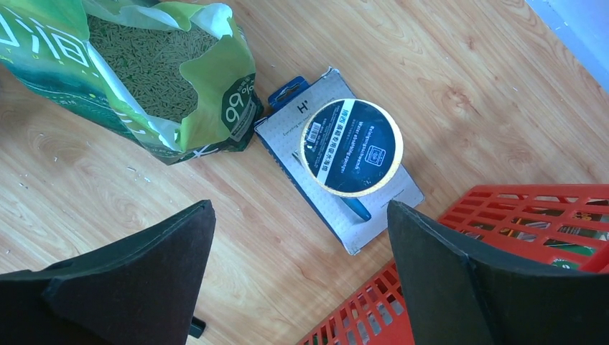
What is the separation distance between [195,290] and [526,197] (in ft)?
1.051

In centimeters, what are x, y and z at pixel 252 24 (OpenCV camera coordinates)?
(-5.9, -17.6, 36.9)

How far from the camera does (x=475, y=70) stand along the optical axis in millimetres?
399

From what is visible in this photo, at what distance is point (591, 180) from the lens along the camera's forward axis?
428mm

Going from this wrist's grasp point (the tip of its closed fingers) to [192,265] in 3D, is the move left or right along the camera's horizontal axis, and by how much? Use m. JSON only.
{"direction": "left", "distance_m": 0.036}

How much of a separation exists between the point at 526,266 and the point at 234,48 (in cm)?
15.3

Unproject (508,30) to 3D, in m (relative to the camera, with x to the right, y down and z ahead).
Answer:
(0.271, -0.183, 0.398)

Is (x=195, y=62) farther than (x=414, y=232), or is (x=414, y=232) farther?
(x=195, y=62)

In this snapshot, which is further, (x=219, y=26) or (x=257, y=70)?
(x=257, y=70)

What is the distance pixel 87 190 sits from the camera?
368 millimetres

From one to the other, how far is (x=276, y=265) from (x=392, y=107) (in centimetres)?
25.1

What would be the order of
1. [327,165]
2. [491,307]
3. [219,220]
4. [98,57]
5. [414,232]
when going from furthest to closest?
1. [219,220]
2. [327,165]
3. [98,57]
4. [414,232]
5. [491,307]

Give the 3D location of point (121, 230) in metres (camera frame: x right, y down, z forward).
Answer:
(-0.221, 0.073, 0.375)

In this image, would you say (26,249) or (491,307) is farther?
(26,249)

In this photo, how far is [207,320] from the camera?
39.5 centimetres

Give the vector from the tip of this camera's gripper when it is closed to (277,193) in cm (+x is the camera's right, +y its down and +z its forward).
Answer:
(-2.4, 1.1, 24.0)

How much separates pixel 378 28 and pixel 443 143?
0.169 m

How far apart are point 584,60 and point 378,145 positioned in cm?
33.8

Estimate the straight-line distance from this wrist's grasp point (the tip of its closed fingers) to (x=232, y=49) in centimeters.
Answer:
8.8

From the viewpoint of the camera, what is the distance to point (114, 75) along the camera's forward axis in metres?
0.143

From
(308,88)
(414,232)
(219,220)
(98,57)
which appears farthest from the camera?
(219,220)

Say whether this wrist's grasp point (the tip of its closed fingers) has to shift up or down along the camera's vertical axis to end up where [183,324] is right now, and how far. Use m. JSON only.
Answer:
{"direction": "down", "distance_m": 0.037}

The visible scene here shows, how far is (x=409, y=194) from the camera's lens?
37.1 cm

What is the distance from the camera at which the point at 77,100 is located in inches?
9.64

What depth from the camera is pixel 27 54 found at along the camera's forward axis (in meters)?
0.198

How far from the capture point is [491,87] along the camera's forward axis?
40.3cm
